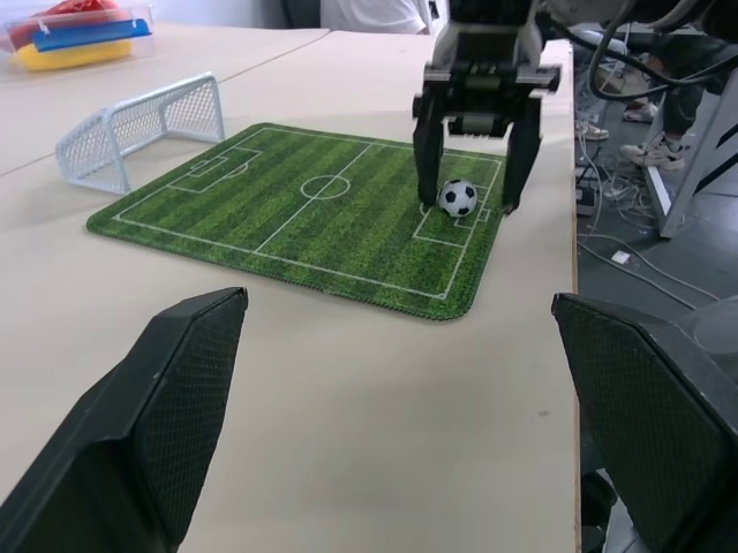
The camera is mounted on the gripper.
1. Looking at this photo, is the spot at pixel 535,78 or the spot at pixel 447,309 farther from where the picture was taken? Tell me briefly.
The spot at pixel 535,78, by depth.
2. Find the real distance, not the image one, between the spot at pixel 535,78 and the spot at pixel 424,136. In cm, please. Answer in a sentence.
I'd say 6.5 centimeters.
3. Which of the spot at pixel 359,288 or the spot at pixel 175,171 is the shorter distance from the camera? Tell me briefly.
Should be the spot at pixel 359,288.
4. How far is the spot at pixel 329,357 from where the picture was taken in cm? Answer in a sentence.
That's 18.3 centimeters.
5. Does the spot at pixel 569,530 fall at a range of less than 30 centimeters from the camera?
yes
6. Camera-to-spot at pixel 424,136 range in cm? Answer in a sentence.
It's roughly 26.1 centimeters from the lens.
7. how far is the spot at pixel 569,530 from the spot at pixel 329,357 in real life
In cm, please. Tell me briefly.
approx 10.0 centimeters
